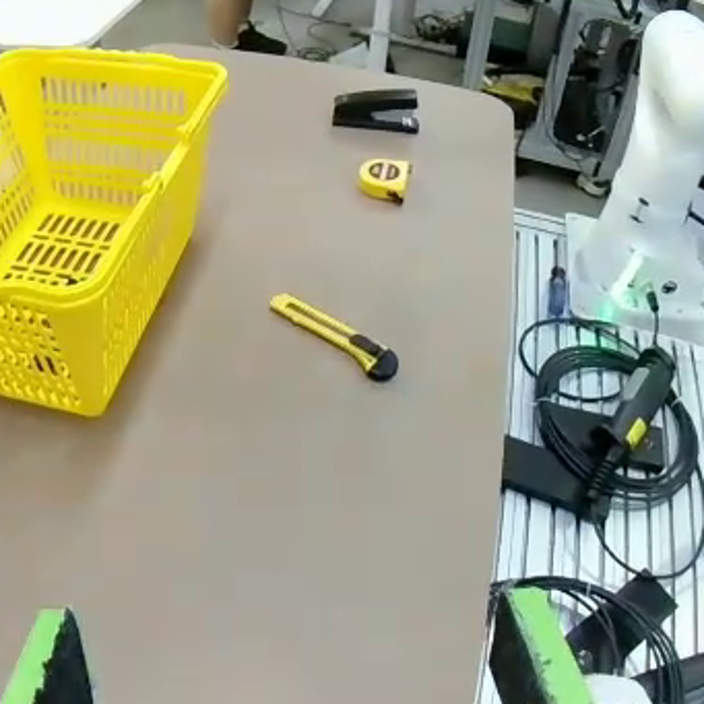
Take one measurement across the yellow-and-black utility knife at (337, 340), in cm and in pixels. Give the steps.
Physical size ≈ 14.1 cm
Edges: (271, 303), (394, 372)
Size in the image = √((394 - 271)² + (372 - 303)²) = 141 px
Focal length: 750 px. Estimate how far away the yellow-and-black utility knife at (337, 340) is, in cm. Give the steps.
Distance = focal length · physical size / size in the image = 750 · 14.1 / 141 = 75.0 cm
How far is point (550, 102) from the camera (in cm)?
228.4
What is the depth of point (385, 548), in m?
0.58
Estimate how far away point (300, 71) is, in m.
1.08
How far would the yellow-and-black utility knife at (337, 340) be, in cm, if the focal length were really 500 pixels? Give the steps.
Distance = focal length · physical size / size in the image = 500 · 14.1 / 141 = 50.0 cm
